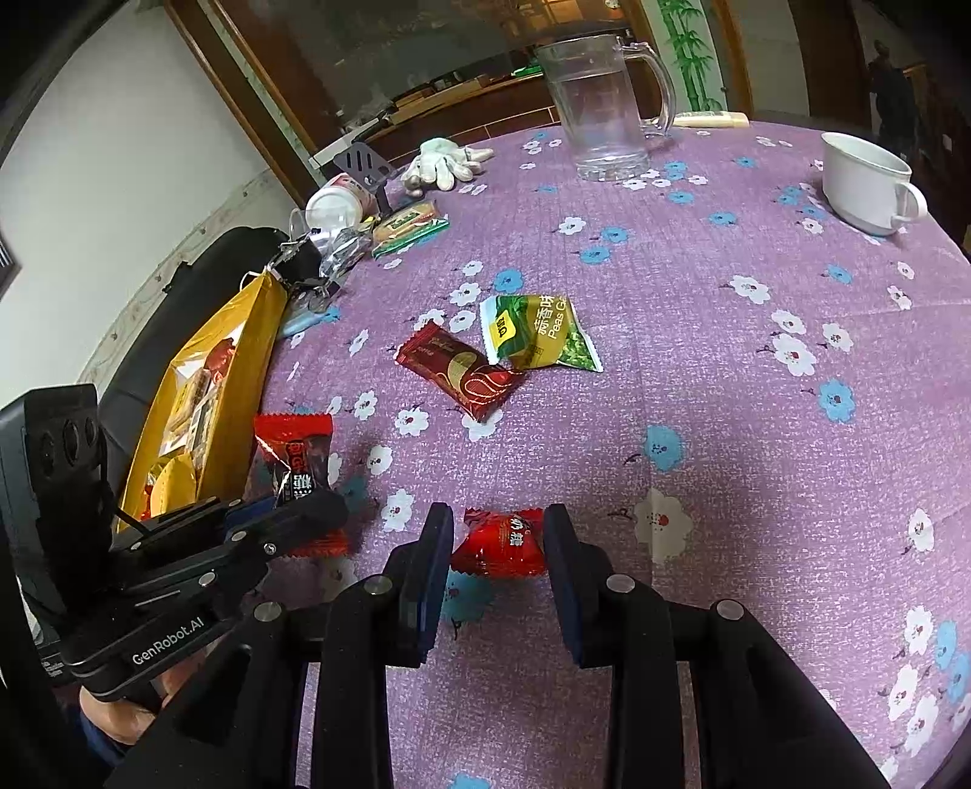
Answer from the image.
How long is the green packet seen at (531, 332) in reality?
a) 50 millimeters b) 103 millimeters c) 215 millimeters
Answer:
a
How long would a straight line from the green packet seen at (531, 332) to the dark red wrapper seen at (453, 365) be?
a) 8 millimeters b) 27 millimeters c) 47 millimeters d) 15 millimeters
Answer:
c
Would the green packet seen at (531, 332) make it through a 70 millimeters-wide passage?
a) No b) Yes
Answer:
b
